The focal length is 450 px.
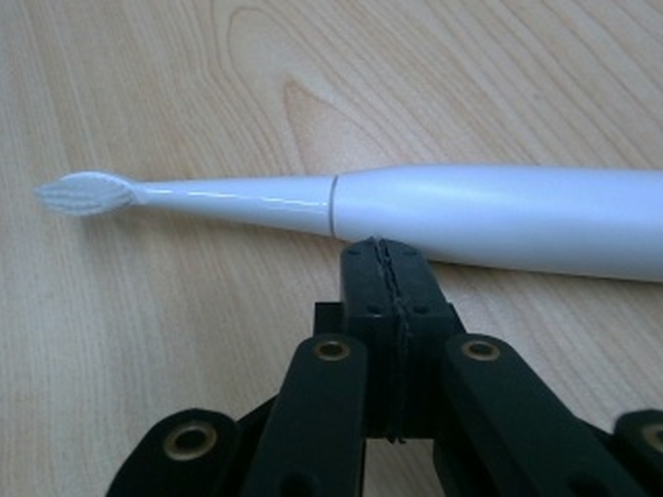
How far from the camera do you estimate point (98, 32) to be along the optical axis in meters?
0.172

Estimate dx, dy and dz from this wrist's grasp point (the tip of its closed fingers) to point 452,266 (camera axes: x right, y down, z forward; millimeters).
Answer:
(21, -2, 4)

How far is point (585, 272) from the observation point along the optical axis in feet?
0.342

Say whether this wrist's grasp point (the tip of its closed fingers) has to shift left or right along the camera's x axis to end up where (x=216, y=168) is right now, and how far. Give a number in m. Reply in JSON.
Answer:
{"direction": "left", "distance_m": 0.046}

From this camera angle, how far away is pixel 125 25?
0.171 m

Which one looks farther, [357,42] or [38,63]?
[38,63]

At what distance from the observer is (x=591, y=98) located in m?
0.128

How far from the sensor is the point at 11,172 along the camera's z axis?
0.499 ft

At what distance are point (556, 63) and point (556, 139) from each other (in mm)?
28

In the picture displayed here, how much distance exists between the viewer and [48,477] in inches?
4.43

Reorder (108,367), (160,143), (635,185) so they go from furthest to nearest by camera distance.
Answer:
(160,143) > (108,367) > (635,185)

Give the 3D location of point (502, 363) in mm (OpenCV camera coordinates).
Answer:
(26, 17, 67)

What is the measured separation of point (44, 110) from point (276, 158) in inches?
3.58

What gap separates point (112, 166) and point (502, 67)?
0.416 feet

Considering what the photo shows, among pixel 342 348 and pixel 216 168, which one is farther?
pixel 216 168

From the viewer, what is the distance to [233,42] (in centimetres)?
15.9

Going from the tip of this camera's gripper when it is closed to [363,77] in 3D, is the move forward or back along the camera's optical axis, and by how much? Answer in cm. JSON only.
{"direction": "forward", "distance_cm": 3.2}

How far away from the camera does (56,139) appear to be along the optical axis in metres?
0.154

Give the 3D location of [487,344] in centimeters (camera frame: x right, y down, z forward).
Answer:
(2.5, 1.5, 7.2)

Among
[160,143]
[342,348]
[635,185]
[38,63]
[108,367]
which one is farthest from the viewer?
[38,63]

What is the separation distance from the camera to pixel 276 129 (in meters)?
0.141

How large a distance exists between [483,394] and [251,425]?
0.106ft

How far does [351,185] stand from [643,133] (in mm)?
89

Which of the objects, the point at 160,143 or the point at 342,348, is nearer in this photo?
the point at 342,348

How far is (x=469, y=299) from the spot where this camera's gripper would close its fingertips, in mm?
25

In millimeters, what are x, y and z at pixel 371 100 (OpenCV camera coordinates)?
(13, -46, 140)
